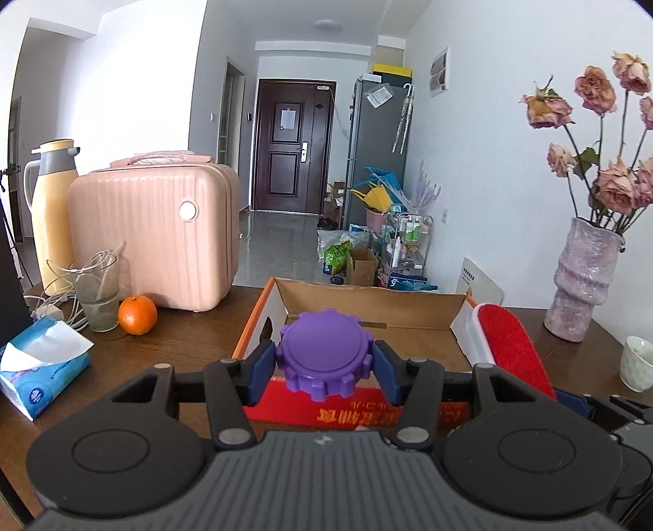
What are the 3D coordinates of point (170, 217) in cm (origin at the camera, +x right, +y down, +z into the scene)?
(-22.5, -8.1, 40.1)

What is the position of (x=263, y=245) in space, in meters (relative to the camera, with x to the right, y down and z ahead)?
(-0.663, -0.289, 3.250)

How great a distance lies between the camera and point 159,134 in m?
2.241

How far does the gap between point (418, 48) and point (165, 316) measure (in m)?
3.144

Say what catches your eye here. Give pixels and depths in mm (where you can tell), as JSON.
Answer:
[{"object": "red cardboard box", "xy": [367, 408], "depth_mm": 279}, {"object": "purple gear-shaped lid", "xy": [327, 352], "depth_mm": 144}, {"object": "tissue pack", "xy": [40, 363]}, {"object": "pink suitcase", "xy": [155, 237], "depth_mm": 412}, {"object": "glass", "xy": [98, 294]}, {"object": "yellow thermos", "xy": [51, 212]}]

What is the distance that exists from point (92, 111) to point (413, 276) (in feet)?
11.129

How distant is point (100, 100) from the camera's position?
2048 mm

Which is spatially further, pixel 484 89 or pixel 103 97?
pixel 103 97

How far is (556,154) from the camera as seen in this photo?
429mm

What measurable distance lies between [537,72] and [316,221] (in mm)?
3728

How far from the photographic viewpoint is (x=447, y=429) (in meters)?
0.293

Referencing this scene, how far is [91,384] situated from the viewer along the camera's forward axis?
11.25 inches

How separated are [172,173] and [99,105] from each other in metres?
3.043

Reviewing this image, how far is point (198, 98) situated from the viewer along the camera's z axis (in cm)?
229.6

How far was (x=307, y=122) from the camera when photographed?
4.219 metres

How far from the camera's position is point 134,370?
33.1cm

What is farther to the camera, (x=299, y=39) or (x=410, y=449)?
(x=299, y=39)

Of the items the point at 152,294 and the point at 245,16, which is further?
the point at 245,16
